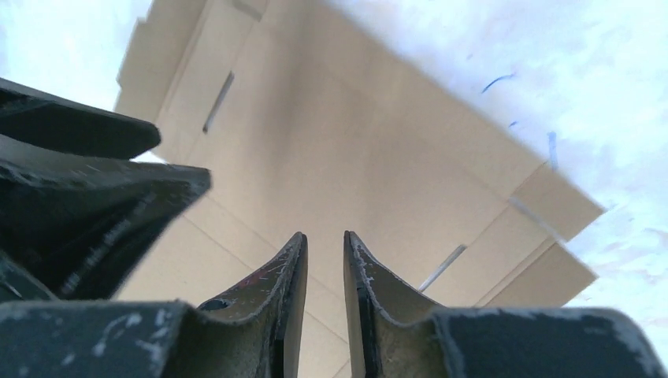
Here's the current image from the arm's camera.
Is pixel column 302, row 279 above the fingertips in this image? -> no
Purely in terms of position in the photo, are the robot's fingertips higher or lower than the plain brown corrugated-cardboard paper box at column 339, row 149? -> lower
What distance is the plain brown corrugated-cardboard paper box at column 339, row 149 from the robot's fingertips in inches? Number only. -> 3.9
